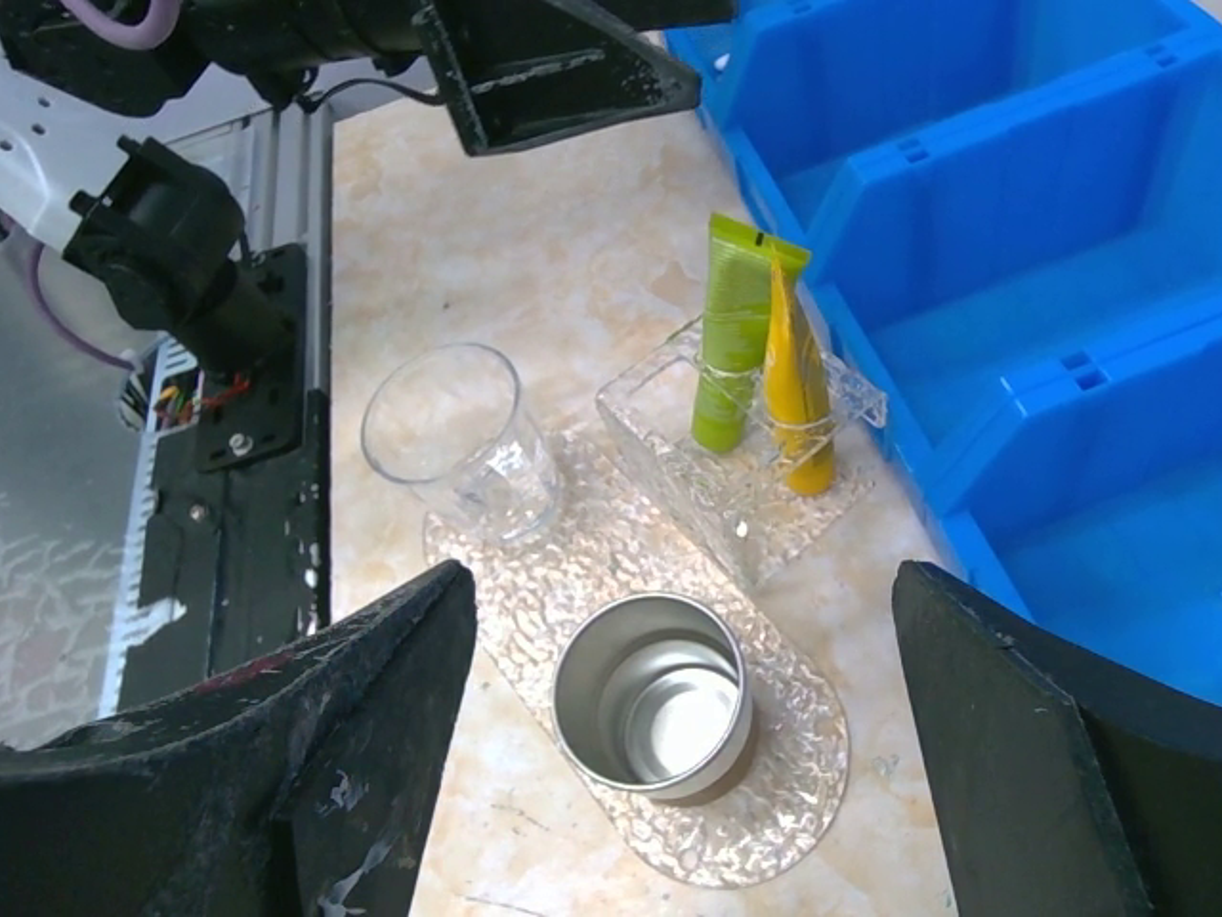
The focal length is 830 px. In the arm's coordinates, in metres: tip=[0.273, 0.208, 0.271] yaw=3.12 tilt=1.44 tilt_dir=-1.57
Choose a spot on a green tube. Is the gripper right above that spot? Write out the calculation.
Green tube: at (747, 249)
Spot straight below the gripper: (789, 824)
Gap right in the image ≈ 0.003 m
Gap up in the image ≈ 0.201 m
Image right, in the arm's axes = (cos(yaw), sin(yaw)) = (cos(3.12), sin(3.12)) = (-1.000, 0.022)
Image up, in the arm's axes = (-sin(yaw), cos(yaw)) = (-0.022, -1.000)
Move = gap right * image right + gap up * image up = 0.003 * (-1.000, 0.022) + 0.201 * (-0.022, -1.000) = (-0.007, -0.201) m
Target = tip + move = (0.273, 0.208) + (-0.007, -0.201) = (0.266, 0.007) m
Length of the move = sqrt((-0.007)^2 + (-0.201)^2) = 0.201 m
Lined up (within 0.02 m)? 0.201 >= 0.02, so no
